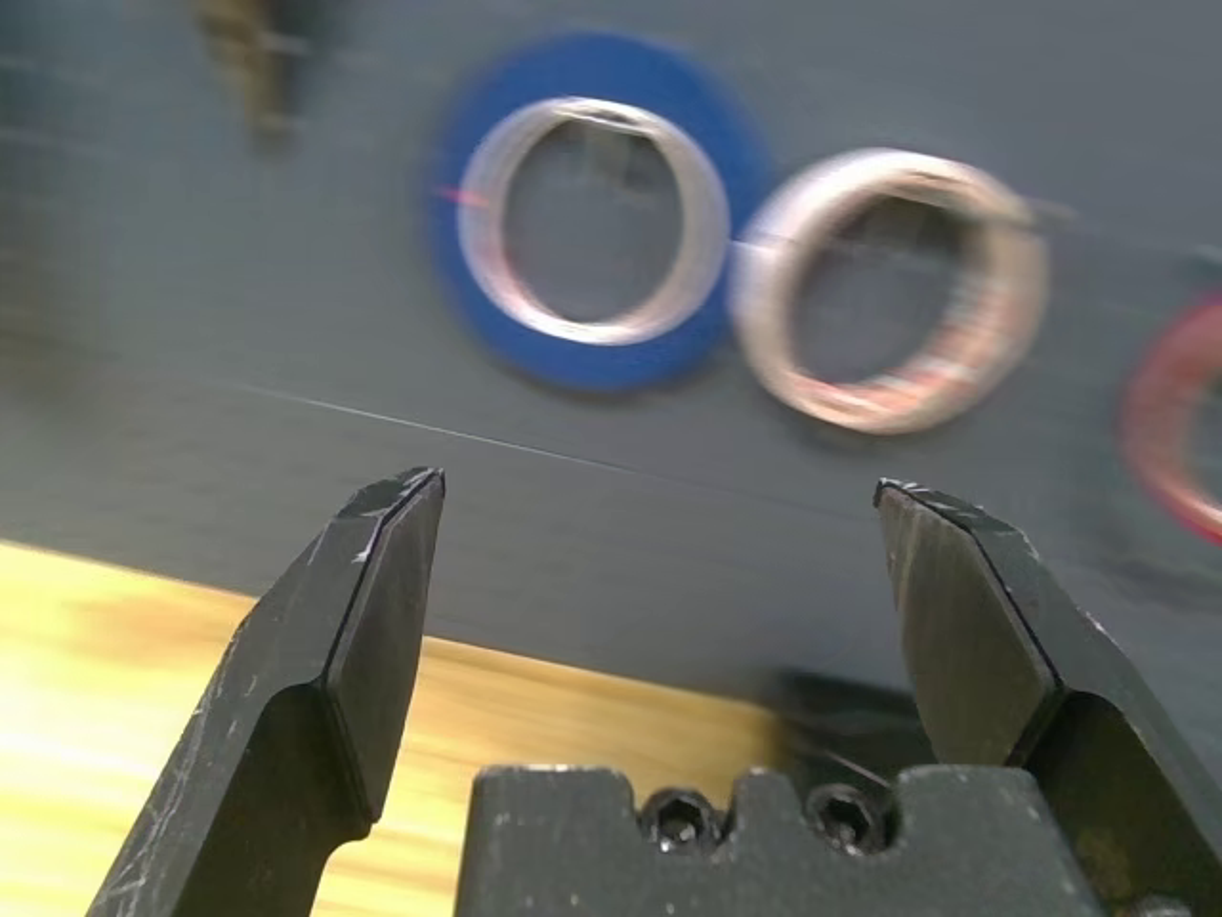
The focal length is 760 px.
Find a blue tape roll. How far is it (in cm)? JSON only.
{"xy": [571, 363], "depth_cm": 22.9}
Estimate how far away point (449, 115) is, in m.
0.20
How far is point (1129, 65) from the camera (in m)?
0.18
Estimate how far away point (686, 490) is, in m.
0.25
